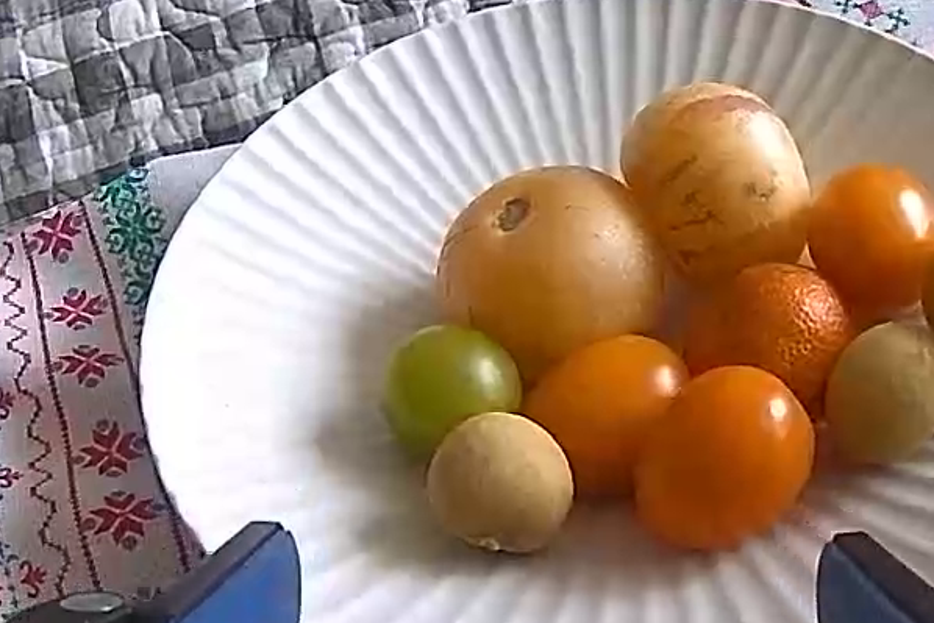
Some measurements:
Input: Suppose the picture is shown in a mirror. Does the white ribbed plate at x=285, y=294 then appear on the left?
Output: no
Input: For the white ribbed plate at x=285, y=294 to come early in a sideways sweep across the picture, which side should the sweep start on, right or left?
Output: left
